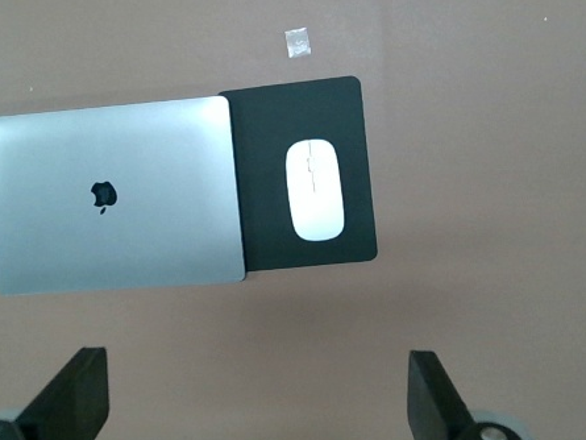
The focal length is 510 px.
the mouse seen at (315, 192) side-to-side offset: 1.4 inches right
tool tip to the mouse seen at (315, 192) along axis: 16.0 inches
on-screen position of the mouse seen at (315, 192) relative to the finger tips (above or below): above
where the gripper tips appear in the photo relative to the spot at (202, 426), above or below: above
